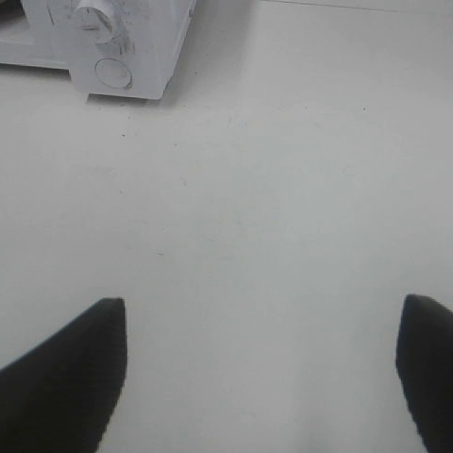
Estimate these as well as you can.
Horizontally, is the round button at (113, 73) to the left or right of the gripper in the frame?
Left
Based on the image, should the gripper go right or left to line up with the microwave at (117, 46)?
Left
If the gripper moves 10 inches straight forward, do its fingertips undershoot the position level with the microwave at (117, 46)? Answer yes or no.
Yes
